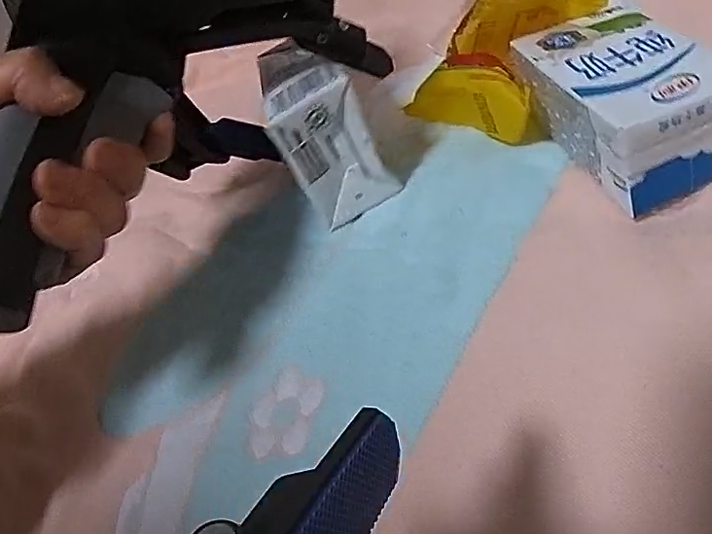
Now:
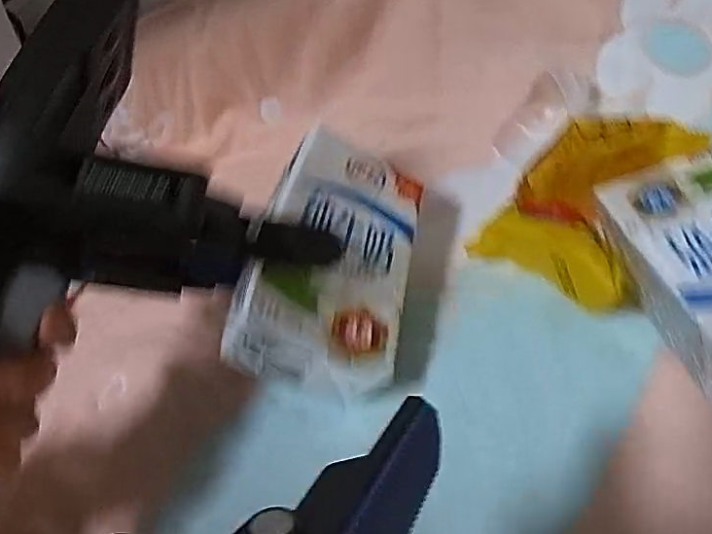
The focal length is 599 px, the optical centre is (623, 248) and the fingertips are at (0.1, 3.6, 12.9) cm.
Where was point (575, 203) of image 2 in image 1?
[493, 53]
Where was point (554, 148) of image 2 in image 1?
[475, 7]
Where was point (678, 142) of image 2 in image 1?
out of view
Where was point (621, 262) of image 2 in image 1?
[530, 89]
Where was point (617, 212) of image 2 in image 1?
[526, 51]
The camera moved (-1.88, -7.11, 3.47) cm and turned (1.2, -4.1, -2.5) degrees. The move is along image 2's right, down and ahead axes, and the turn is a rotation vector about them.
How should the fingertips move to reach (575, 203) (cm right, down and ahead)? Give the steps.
In image 1: (493, 53)
Lens distortion: too large to triangulate
Depth by eye ≈ 23.9 cm
Right of the camera = (x - centre x) · depth / focal length = (575 - 623) · 23.9 / 599 = -1.9 cm
Down from the camera = (y - centre y) · depth / focal length = (203 - 248) · 23.9 / 599 = -1.8 cm
Offset = (right, down, depth) - fingertips = (-1.9, -1.8, 23.9) - (0.1, 3.6, 12.9) = (-2.0, -5.4, 11.0) cm
Between the fingers? no
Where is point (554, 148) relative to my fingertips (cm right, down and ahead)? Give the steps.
In image 1: (475, 7)
Lens distortion: too large to triangulate
Depth by eye ≈ 23.3 cm
Right of the camera = (x - centre x) · depth / focal length = (554 - 623) · 23.3 / 599 = -2.7 cm
Down from the camera = (y - centre y) · depth / focal length = (148 - 248) · 23.3 / 599 = -3.9 cm
Offset = (right, down, depth) - fingertips = (-2.7, -3.9, 23.3) - (0.1, 3.6, 12.9) = (-2.8, -7.5, 10.4) cm
Between the fingers? no
